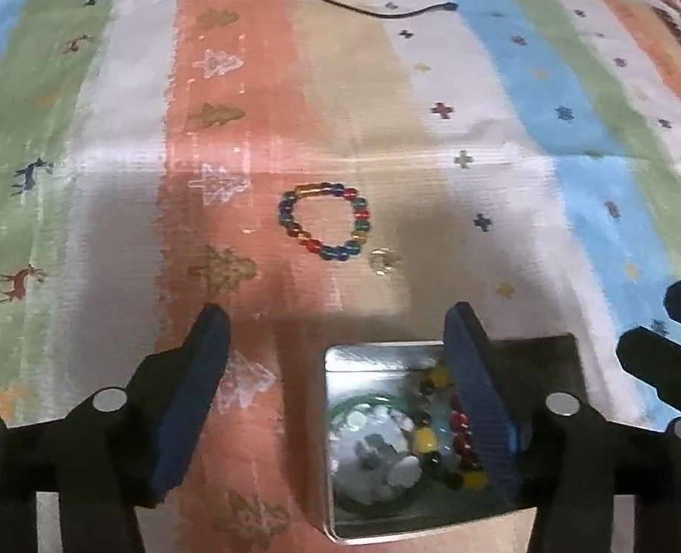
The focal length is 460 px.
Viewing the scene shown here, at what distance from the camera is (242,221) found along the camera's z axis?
297 millimetres

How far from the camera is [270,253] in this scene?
292mm

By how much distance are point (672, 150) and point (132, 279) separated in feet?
1.86

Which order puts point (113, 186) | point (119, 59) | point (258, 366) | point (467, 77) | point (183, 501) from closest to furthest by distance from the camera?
point (183, 501), point (258, 366), point (113, 186), point (119, 59), point (467, 77)

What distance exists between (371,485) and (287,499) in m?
0.05

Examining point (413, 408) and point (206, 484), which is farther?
point (413, 408)

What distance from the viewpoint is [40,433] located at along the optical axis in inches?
2.84

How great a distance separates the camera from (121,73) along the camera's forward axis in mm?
330

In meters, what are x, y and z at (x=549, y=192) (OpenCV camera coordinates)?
(0.175, -0.065, 0.354)

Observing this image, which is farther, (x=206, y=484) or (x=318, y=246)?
(x=318, y=246)

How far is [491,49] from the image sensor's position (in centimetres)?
43.3

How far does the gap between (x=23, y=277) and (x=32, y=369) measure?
62 mm

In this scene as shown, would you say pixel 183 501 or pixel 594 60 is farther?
pixel 594 60

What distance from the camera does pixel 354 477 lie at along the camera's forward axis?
0.24 m

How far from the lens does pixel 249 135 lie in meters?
0.33

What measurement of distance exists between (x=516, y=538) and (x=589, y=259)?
8.67 inches

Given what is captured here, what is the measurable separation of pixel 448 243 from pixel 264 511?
0.702ft

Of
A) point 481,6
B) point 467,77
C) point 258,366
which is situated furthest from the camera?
point 481,6

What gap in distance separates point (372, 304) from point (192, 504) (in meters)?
0.16

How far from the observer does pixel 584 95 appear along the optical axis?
431 mm

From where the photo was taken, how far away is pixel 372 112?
362 millimetres

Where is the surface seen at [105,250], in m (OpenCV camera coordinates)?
(-0.150, -0.012, 0.267)

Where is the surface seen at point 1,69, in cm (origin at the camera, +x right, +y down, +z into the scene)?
(-32.0, -17.8, 31.2)
